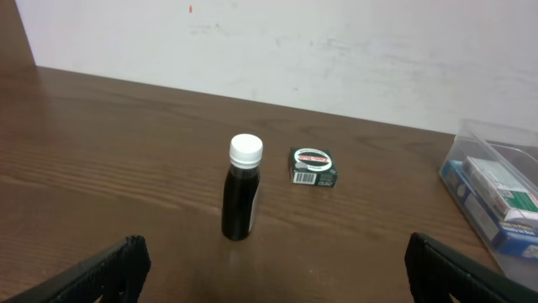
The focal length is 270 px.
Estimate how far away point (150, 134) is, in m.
0.445
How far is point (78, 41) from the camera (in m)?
0.584
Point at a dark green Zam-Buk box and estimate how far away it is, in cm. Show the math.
Pixel: (313, 169)
Edges: (289, 165), (335, 168)
Size in pixels = sqrt((335 - 289)**2 + (168 - 165)**2) = 46 px
Actual size ~ 6.5 cm
Depth = focal length * actual size / size in pixels = 270 * 6.5 / 46 = 38.2 cm
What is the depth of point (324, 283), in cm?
26.7
